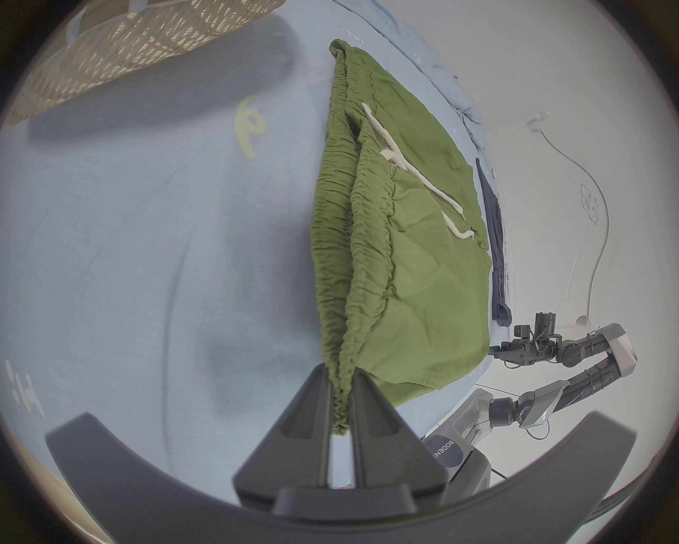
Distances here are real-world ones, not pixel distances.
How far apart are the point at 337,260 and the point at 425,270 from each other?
0.212 feet

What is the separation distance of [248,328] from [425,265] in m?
0.117

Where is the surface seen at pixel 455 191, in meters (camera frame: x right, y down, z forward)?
(0.164, -0.114, 0.222)

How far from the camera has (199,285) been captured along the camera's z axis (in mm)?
75

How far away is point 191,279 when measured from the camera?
0.073 m

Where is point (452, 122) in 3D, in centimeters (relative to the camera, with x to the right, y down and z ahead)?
(35.9, -47.9, 42.7)

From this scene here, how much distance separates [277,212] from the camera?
102mm

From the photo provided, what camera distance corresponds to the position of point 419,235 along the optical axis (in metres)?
0.124

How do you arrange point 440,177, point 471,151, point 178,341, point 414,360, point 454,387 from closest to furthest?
point 178,341, point 414,360, point 440,177, point 454,387, point 471,151

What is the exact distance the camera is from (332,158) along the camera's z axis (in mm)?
114

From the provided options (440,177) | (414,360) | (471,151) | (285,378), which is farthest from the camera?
(471,151)

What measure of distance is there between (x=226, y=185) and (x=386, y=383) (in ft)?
0.541

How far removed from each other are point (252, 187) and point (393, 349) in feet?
0.418

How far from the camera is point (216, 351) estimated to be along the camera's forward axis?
77 mm

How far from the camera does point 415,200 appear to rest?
124 mm

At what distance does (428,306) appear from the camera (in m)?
0.128

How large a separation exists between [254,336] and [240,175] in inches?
3.56

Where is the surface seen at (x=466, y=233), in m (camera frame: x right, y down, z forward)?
(0.177, -0.054, 0.224)

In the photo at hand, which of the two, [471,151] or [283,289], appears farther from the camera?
[471,151]

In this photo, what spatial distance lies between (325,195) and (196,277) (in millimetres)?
86

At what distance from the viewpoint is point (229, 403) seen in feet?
0.249

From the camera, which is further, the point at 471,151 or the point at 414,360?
the point at 471,151

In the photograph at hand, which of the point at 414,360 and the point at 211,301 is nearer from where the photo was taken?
the point at 211,301
